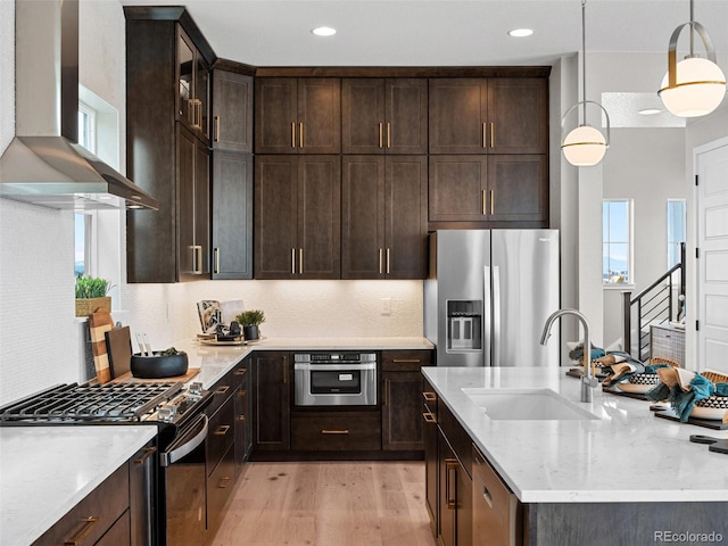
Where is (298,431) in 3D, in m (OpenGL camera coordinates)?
(-0.48, -1.17, -5.04)

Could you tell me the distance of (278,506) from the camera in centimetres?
412

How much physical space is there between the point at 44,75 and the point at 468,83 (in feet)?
11.1

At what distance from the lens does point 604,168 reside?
1006 cm

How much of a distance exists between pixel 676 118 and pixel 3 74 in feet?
17.5

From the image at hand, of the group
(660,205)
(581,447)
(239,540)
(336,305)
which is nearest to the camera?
(581,447)

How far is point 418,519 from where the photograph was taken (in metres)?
3.89

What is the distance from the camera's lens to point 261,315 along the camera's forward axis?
5.30 m

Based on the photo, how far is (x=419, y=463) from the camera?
505cm

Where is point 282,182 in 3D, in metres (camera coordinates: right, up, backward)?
(-0.63, 0.70, -5.33)

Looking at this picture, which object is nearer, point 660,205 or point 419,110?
point 419,110

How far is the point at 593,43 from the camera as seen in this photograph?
468cm

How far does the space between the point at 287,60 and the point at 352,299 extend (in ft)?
6.42

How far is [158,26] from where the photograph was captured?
4.04 m

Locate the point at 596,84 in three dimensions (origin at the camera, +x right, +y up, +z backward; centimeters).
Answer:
(165, 133, -486)

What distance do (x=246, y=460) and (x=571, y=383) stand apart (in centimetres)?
261

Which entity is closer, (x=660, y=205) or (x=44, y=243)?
(x=44, y=243)

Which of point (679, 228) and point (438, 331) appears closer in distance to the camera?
point (438, 331)

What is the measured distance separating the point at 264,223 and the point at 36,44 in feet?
8.93

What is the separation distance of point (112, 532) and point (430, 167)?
3.91 metres

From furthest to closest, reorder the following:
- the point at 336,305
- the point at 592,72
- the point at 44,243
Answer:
the point at 336,305, the point at 592,72, the point at 44,243

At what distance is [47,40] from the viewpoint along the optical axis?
2.71m

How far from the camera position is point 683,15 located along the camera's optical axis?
412 centimetres
